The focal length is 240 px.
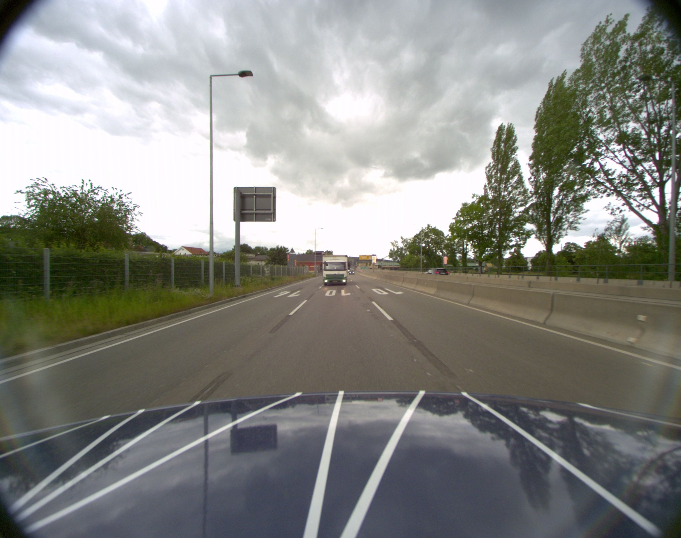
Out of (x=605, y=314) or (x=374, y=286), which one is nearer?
(x=605, y=314)

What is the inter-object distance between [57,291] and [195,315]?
4.33 m

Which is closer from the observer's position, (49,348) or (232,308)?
(49,348)

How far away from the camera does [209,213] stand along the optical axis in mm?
11821

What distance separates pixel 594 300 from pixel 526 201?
3061cm

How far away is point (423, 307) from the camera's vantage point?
968 centimetres

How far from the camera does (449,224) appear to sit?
37842mm

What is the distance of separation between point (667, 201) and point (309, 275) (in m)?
39.9

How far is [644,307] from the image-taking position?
4355 millimetres

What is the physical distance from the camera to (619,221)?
2226 cm

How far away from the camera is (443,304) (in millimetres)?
10318

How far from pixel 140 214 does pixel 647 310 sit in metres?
42.3

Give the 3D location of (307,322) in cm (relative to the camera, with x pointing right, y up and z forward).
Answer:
(-108, -163, 763)

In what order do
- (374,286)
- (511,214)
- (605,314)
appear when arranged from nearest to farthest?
(605,314) → (374,286) → (511,214)

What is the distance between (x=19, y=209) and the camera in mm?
23315

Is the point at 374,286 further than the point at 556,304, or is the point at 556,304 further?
the point at 374,286

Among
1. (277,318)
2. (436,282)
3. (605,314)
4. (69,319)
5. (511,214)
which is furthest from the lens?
(511,214)

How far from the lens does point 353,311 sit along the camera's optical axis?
9.16m

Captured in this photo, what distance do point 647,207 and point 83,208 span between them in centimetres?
5314

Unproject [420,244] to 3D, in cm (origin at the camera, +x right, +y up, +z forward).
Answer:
(1953, 665, 5931)

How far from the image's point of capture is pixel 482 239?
3787 cm

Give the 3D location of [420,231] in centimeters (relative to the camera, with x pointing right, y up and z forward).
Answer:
(1942, 988, 5930)

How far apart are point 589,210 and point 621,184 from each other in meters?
6.79
